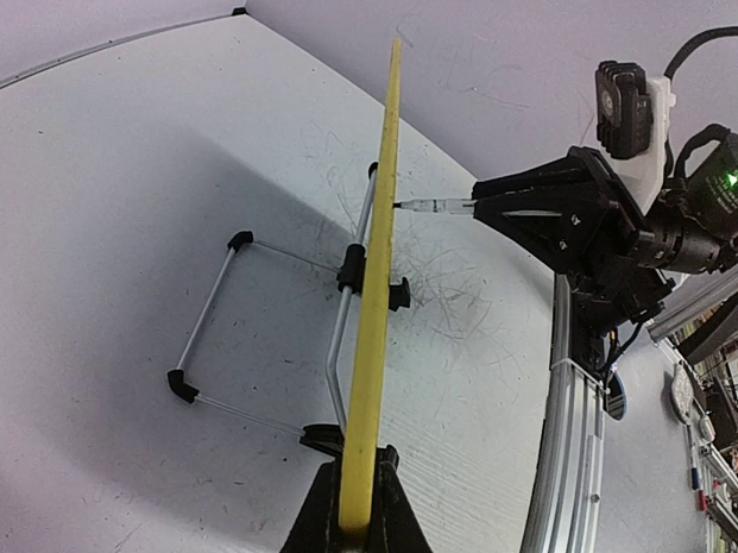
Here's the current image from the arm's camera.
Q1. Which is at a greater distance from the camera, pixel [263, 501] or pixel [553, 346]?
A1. pixel [553, 346]

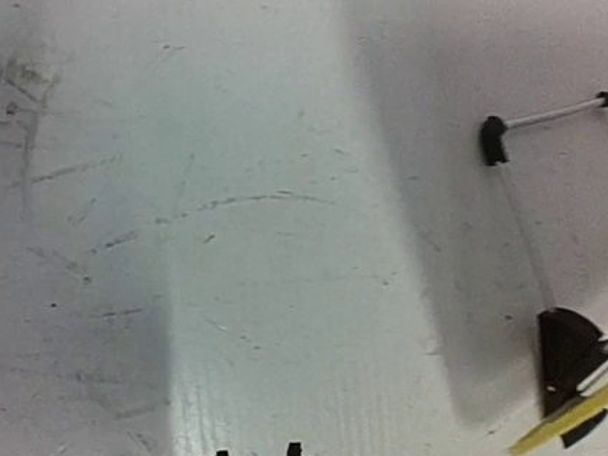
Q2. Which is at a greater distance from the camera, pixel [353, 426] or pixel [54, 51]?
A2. pixel [353, 426]

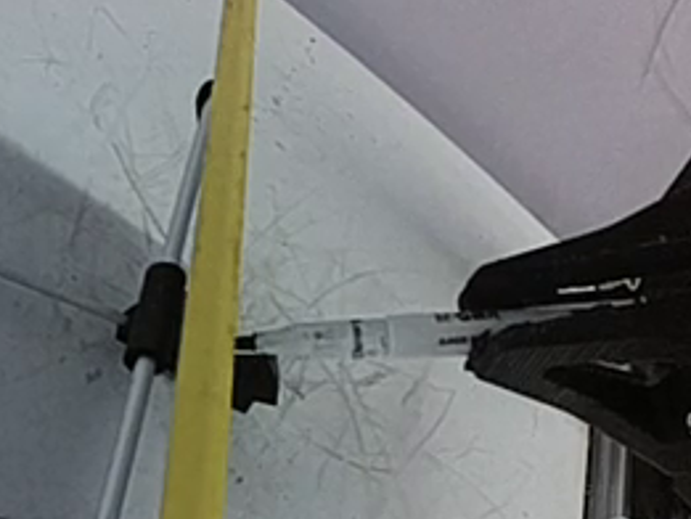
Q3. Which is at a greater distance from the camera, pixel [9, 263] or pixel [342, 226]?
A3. pixel [342, 226]

